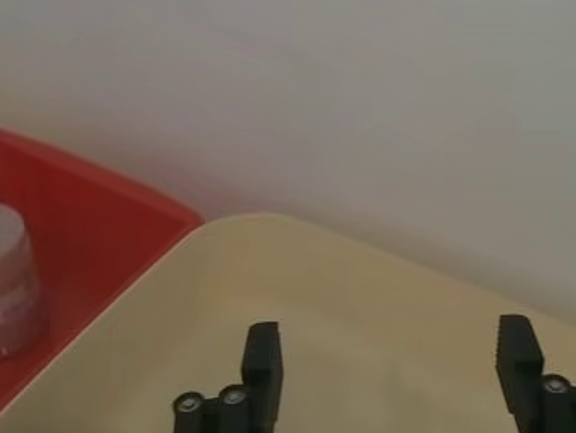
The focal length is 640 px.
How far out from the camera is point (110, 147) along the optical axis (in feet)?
1.638

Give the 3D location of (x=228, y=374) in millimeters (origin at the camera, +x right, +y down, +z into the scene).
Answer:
(-36, 96, 398)

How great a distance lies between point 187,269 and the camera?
384 mm

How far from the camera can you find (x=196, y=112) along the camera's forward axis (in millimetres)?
439

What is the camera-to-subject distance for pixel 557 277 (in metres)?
0.372

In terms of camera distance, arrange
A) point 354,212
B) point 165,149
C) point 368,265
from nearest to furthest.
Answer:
1. point 368,265
2. point 354,212
3. point 165,149

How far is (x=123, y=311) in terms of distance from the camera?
34.3cm

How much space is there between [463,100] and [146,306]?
20.7 centimetres

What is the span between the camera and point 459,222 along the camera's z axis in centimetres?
38.5

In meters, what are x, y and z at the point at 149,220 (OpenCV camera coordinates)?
(-0.085, 0.002, 0.410)

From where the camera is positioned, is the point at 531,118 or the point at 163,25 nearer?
the point at 531,118

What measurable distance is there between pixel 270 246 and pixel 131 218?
9.1 centimetres

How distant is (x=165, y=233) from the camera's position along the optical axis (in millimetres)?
409

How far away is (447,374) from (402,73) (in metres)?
0.188

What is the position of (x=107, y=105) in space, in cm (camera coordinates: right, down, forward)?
(-13.0, -8.0, 47.6)

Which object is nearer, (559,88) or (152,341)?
(559,88)

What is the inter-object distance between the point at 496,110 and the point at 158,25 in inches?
8.62

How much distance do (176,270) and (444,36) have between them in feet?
0.649

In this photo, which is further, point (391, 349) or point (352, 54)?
point (391, 349)

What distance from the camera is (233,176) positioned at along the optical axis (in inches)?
17.93

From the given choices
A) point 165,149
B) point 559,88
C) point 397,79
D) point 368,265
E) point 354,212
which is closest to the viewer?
point 559,88

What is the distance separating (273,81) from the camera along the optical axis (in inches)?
15.49

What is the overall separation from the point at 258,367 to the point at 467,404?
27.2cm
